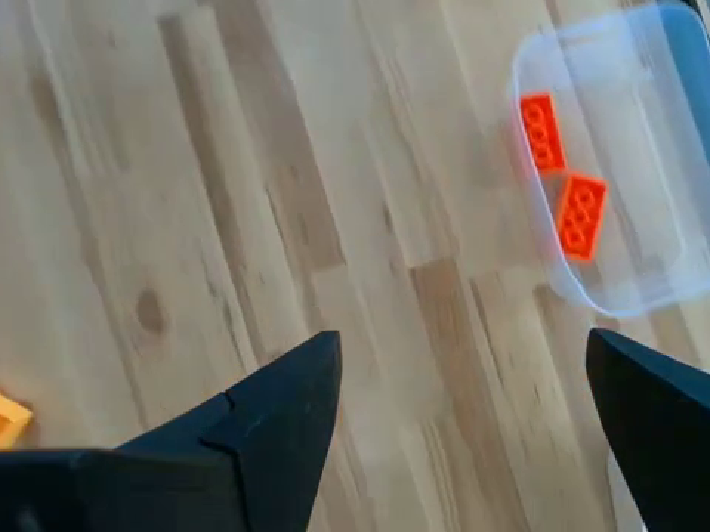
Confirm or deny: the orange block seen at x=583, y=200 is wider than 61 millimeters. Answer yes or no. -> No
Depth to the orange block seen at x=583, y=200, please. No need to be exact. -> 392 millimeters
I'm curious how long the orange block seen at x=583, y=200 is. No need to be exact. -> 71 millimeters
